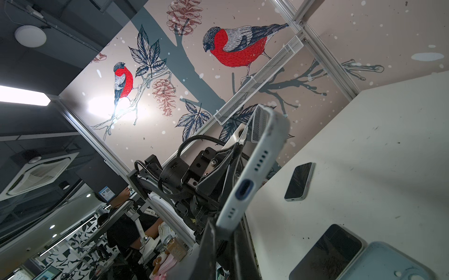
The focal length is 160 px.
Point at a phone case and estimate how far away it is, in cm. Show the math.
Position in the image: (245, 191)
Opposite edges: (233, 231), (276, 111)
Apparent span = sqrt((276 - 233)^2 + (231 - 111)^2) = 127 px
Real span: about 6.2 cm
Depth = focal length * real span / apparent span = 160 * 6.2 / 127 = 7.8 cm
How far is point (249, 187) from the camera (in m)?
0.08
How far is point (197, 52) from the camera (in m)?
0.74
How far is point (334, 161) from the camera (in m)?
0.49
